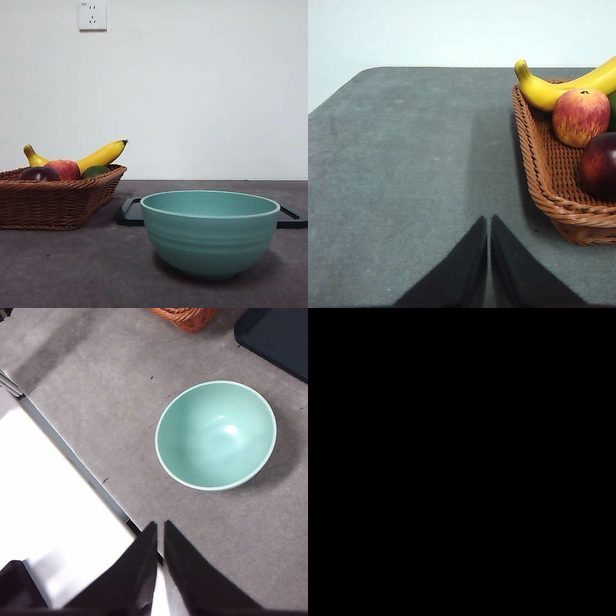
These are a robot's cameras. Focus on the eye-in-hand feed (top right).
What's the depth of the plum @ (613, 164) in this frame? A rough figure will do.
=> 26 cm
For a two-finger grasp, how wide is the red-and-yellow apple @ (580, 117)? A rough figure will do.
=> 7 cm
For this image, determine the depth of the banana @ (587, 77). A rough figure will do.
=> 41 cm
